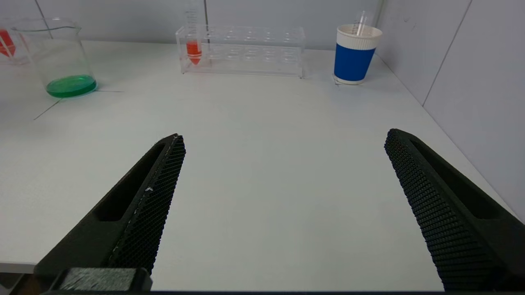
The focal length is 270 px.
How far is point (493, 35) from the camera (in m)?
0.311
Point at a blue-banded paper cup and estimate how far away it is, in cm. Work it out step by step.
Location: (356, 46)
Opposite edges: (355, 84), (359, 35)
Apparent size = √((359 - 355)² + (84 - 35)²) = 49 px
Actual size ≈ 9.0 cm
Distance = focal length × actual size / apparent size = 270 × 9.0 / 49 = 49.6 cm
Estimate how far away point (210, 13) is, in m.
0.628
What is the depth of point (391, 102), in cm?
45.4
